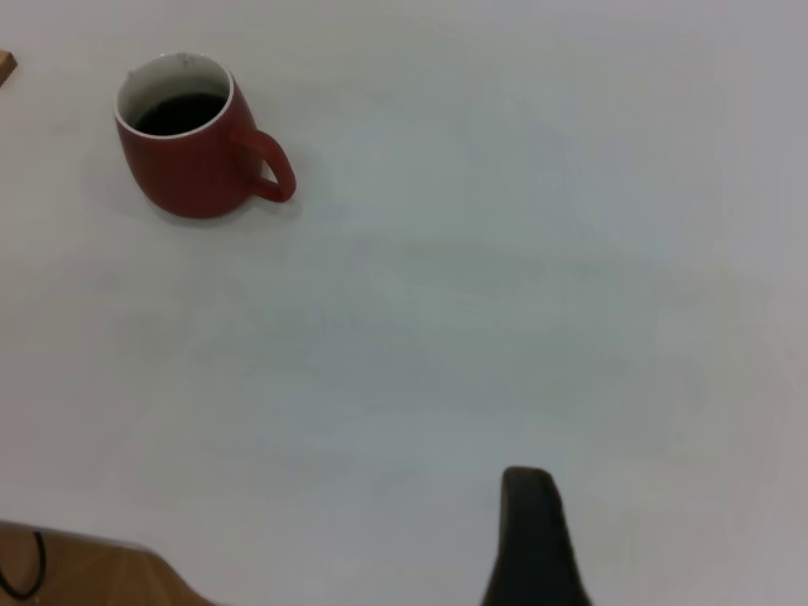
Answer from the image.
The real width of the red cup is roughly 3.8 inches.
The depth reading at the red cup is 20.4 inches.
